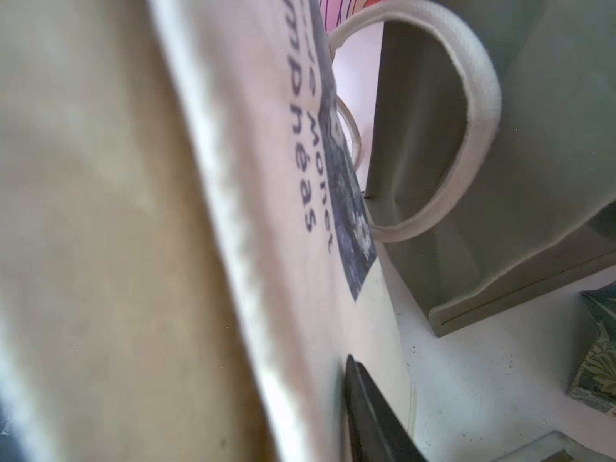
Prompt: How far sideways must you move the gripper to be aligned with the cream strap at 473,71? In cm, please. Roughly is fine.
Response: 9 centimeters right.

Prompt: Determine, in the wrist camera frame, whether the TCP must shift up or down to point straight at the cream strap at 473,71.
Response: Up.

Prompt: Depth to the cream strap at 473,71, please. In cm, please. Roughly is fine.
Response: 13 centimeters.

